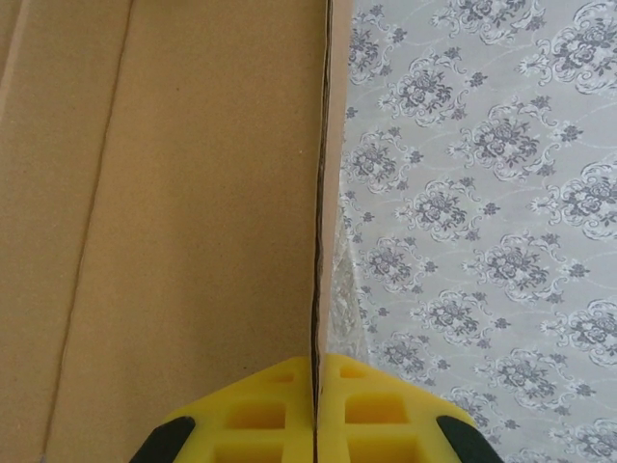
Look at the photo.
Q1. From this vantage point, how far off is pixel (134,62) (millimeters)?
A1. 175 millimeters.

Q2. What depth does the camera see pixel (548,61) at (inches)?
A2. 11.6 inches.

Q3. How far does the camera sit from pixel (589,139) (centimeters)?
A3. 29.2 centimeters.

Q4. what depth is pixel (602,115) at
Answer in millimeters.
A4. 284 millimeters.

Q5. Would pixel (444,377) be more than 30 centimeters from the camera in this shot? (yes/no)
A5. Yes.

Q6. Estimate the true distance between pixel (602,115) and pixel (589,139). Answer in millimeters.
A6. 19 millimeters.

